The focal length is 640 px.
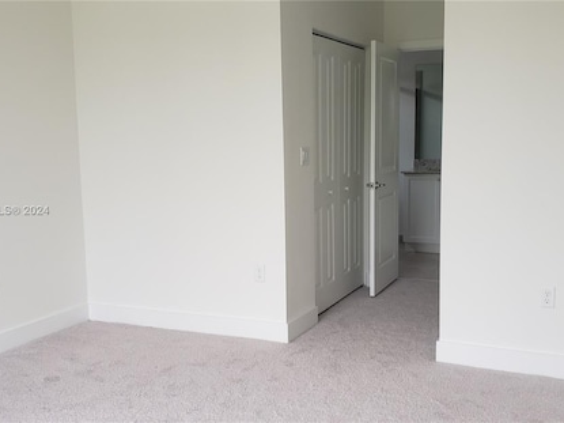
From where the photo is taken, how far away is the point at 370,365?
11.0 feet

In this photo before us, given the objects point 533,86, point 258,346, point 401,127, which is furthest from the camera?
point 401,127

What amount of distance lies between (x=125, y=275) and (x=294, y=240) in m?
1.17

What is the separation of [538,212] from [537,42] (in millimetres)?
813

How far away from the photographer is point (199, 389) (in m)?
3.09

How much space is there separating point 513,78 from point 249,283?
1.87 m

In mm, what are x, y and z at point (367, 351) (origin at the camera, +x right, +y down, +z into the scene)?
(479, 782, 3572)

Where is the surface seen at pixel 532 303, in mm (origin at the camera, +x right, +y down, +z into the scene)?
(1249, 462, 3159)

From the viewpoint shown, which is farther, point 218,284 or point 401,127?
point 401,127

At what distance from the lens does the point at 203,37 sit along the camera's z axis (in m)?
3.77

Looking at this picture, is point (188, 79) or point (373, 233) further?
point (373, 233)

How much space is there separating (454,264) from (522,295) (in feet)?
1.20

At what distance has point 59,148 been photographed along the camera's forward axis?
13.3 feet

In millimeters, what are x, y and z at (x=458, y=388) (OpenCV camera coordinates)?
(842, 842, 3031)

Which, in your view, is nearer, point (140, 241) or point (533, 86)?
point (533, 86)

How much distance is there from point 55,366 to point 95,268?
95 centimetres

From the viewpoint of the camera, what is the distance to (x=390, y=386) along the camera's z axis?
121 inches

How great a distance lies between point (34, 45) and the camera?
3834 millimetres

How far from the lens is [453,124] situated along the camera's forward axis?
3.21m

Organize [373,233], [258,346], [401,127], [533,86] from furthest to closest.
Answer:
[401,127] > [373,233] > [258,346] > [533,86]

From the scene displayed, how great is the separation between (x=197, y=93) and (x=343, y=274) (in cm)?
176

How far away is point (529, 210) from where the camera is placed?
311 cm

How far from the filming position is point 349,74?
4600 millimetres
